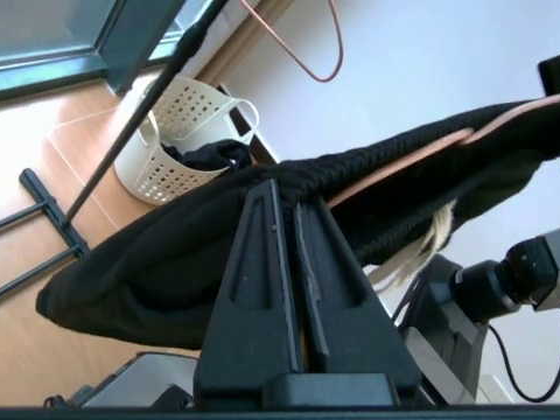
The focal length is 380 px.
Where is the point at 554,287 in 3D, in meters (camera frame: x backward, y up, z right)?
(-0.554, -0.109, 0.386)

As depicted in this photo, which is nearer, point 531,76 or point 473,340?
point 473,340

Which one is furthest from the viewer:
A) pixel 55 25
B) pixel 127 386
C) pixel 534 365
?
pixel 534 365

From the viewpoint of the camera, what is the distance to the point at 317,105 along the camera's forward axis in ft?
4.969

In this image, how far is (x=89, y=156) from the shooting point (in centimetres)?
123.2

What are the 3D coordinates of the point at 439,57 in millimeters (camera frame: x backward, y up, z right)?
(-1270, 501, 522)

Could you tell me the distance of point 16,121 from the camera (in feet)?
3.662

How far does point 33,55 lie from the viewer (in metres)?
1.148

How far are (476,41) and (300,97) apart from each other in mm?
622

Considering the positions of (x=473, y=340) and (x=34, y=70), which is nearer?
(x=473, y=340)

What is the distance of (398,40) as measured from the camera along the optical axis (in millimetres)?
1301

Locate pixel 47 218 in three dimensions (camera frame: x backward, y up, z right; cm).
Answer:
(-106.4, -2.5, -67.8)

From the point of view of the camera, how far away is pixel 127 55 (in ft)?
4.331

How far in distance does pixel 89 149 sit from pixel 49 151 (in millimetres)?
125

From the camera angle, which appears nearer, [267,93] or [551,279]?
[551,279]

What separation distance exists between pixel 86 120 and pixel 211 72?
49.1 cm

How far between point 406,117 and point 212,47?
28.95 inches

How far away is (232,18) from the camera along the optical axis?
1248 millimetres

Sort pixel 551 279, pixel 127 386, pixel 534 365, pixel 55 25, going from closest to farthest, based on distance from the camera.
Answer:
pixel 551 279 → pixel 127 386 → pixel 55 25 → pixel 534 365

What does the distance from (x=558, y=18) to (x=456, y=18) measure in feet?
0.850

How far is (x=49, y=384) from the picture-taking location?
0.905m

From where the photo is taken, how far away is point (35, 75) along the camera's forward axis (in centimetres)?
114.8

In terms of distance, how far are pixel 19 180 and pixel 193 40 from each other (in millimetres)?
790
